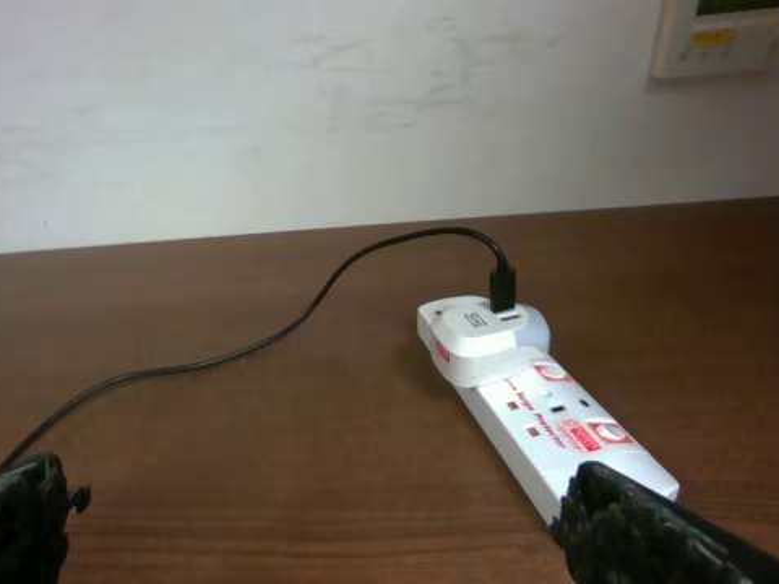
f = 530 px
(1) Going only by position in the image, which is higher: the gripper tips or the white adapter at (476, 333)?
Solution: In the image, the white adapter at (476, 333) appears higher than the gripper tips.
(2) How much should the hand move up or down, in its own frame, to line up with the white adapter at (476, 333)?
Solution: Go 8.5 centimetres down.
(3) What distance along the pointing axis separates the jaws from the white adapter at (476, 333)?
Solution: It's 20.7 centimetres.
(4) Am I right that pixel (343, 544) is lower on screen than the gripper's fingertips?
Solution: Yes.
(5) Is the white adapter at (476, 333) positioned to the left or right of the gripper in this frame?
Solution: My answer: right.
